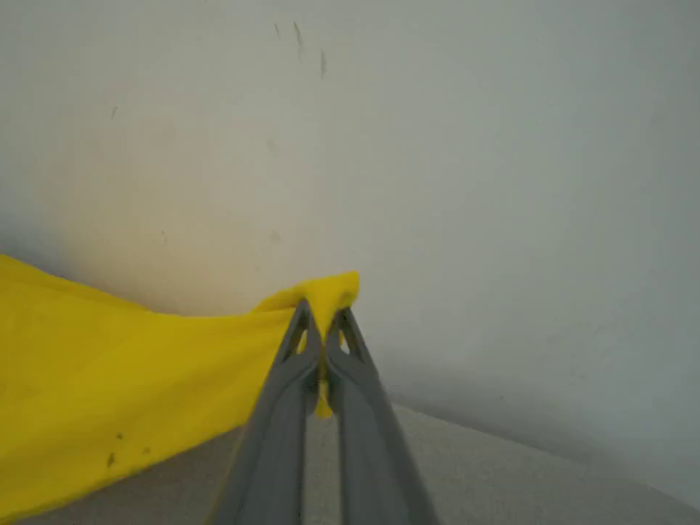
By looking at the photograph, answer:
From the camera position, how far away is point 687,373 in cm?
32.3

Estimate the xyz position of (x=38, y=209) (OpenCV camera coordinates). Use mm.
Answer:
(-373, -63, 396)

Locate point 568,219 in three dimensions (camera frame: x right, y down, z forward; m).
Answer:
(0.153, -0.030, 0.262)

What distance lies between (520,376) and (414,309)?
13.3cm

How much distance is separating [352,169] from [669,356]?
1.024 ft

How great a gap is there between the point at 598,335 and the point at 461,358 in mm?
121

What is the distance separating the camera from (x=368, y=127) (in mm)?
252

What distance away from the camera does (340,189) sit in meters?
0.289

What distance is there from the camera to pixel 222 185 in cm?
31.4

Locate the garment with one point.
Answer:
(40,365)

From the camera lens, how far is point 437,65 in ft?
0.760

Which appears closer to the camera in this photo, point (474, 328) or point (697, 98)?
point (697, 98)

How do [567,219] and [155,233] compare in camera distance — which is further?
[155,233]

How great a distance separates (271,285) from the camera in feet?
1.242

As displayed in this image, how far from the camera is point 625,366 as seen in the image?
13.24 inches

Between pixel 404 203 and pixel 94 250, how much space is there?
379 millimetres

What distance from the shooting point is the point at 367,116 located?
24.8 cm

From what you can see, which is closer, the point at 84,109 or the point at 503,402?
the point at 84,109
